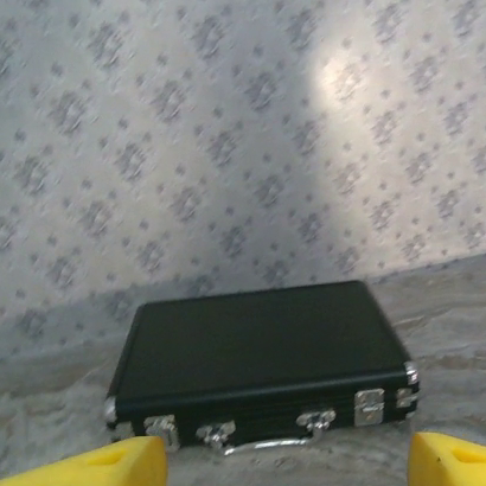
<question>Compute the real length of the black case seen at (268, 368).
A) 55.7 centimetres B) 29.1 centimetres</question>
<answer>B)</answer>
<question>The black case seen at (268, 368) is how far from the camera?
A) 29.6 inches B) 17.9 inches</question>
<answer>B)</answer>
